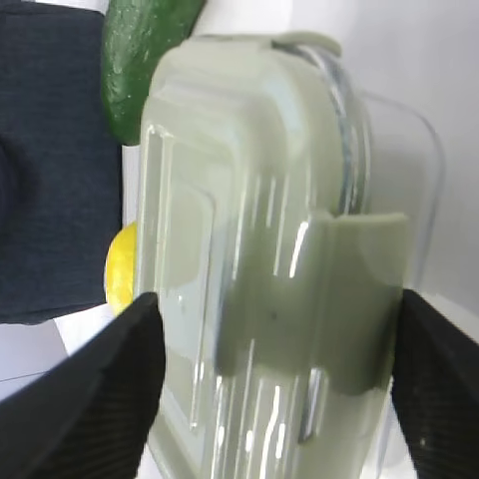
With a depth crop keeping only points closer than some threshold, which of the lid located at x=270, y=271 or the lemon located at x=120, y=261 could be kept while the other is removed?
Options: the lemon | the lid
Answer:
the lid
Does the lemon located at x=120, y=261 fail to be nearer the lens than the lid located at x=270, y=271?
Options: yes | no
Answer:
yes
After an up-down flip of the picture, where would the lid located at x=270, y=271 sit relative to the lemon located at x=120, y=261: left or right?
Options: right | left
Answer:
right
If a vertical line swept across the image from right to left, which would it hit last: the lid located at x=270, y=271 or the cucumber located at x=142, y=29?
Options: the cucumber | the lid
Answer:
the cucumber
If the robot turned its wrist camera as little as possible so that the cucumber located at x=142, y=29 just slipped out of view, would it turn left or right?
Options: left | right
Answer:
right
